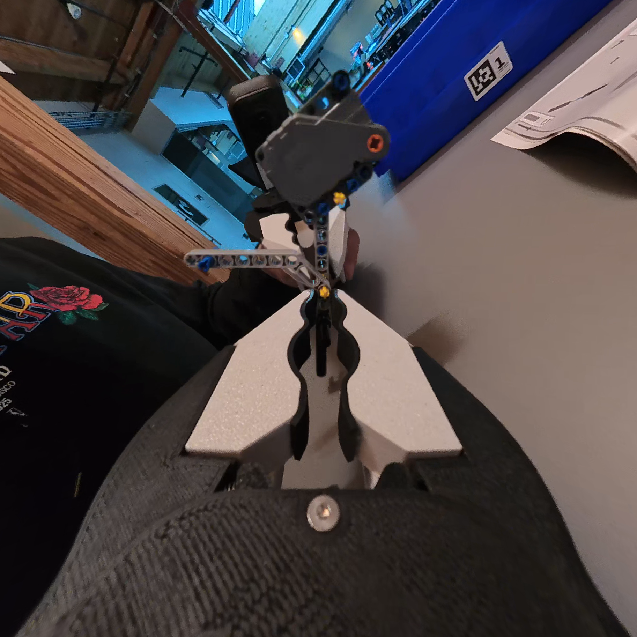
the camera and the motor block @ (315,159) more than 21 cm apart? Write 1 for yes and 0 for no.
0
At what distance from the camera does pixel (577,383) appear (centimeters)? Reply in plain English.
From the viewpoint of this photo, pixel (577,383) is 10.8 cm away.
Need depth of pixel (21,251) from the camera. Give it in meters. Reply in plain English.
From where the picture was taken, pixel (21,251) is about 0.321 m away.
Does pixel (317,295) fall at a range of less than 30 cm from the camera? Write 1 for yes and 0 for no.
1
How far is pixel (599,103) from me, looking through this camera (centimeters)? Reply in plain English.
Pixel (599,103) lies at roughly 17.0 cm from the camera.
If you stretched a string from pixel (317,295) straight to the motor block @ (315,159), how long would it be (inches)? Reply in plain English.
Measured point to point, pixel (317,295) and the motor block @ (315,159) are 2.3 in apart.
